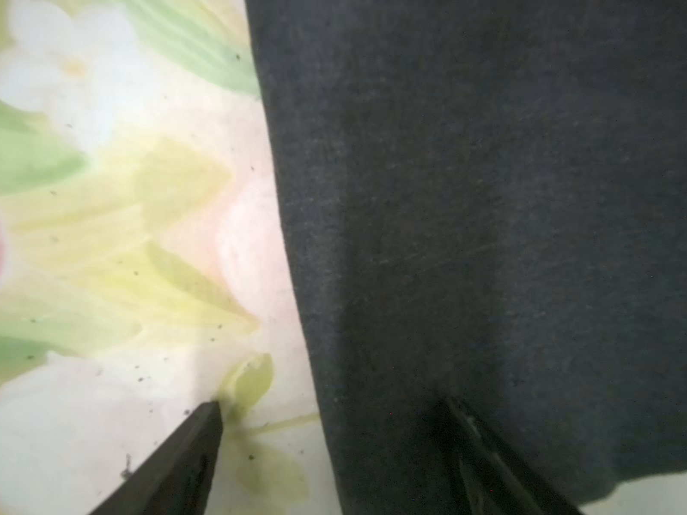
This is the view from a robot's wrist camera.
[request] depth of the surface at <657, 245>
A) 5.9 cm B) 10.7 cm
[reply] B
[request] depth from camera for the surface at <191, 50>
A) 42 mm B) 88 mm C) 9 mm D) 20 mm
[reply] B
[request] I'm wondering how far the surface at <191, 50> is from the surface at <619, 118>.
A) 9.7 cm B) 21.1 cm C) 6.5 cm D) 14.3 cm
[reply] D
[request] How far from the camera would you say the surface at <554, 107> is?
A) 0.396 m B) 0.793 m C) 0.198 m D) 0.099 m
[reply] D
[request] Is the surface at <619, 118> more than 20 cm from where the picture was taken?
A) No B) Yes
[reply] A
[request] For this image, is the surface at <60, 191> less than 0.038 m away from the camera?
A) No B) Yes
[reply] A
